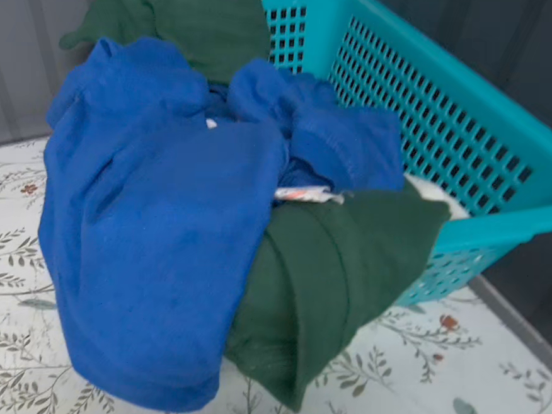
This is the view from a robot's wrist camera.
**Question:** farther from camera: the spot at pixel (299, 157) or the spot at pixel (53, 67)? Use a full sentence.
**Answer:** Of the spot at pixel (299, 157) and the spot at pixel (53, 67), the one sitting further away is the spot at pixel (53, 67).

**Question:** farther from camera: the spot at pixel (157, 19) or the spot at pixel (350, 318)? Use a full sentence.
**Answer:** Of the spot at pixel (157, 19) and the spot at pixel (350, 318), the one sitting further away is the spot at pixel (157, 19).

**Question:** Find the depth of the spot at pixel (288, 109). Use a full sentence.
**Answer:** Relative to the camera, the spot at pixel (288, 109) sits at a depth of 279 mm.

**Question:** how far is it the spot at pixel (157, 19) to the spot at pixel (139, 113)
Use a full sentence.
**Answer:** The spot at pixel (157, 19) and the spot at pixel (139, 113) sit about 204 mm from each other.

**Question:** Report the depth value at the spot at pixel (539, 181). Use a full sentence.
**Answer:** Measured from the camera, the spot at pixel (539, 181) is 286 mm away.

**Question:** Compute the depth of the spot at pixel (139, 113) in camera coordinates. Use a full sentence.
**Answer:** The camera is separated from the spot at pixel (139, 113) by 256 mm.

